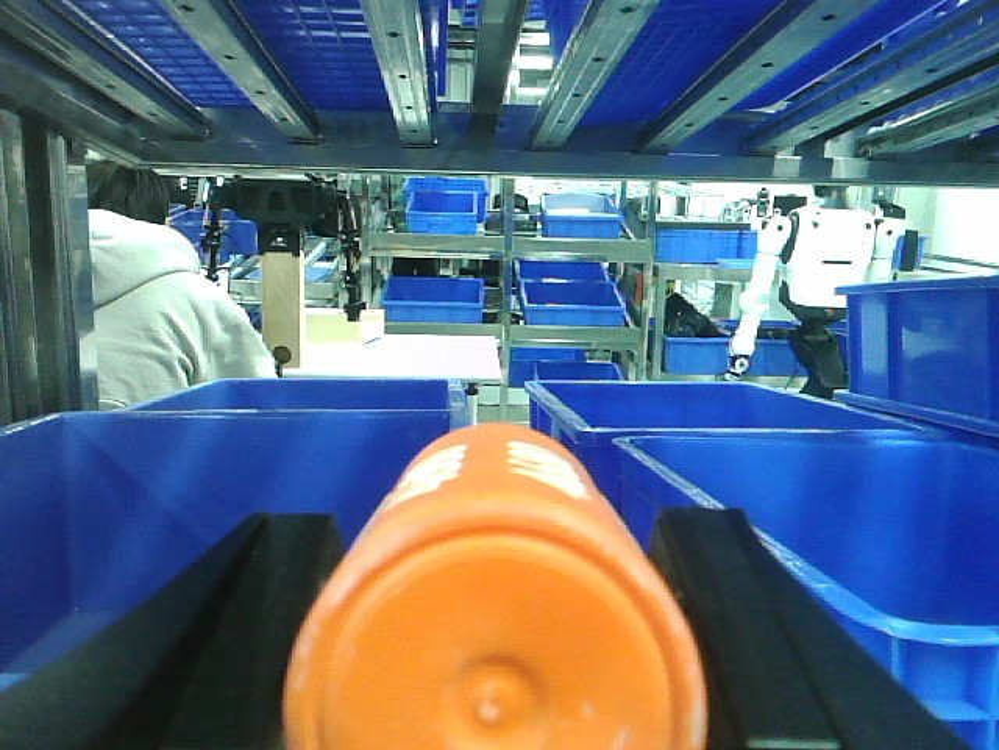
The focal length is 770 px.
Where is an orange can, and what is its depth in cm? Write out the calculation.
Location: (494, 616)
Endpoints: (325, 586), (665, 586)
Size in pixels = 665 − 325 = 340 px
Actual size ≈ 3.8 cm
Distance from the camera = focal length × actual size ÷ size in pixels = 770 × 3.8 ÷ 340 = 8.6 cm
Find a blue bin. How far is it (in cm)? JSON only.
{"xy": [882, 522], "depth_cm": 67.6}
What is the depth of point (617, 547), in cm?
8.5
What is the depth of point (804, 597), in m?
0.093
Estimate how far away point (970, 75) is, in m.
0.758
